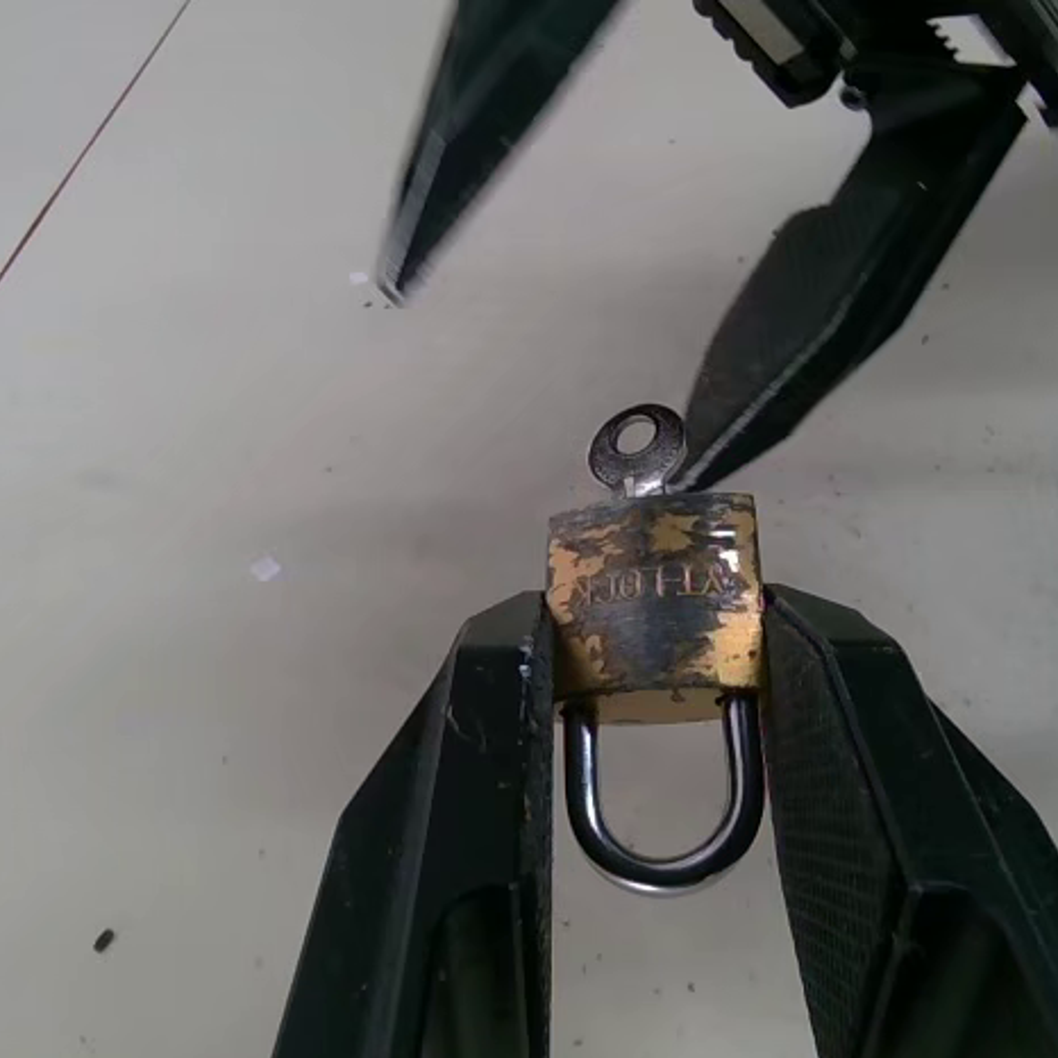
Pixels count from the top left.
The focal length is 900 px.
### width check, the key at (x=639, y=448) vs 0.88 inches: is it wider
No

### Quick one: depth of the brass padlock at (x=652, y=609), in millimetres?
94 millimetres

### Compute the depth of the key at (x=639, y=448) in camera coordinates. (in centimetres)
11.1 centimetres

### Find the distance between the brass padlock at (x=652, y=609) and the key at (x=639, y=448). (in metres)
0.025 metres

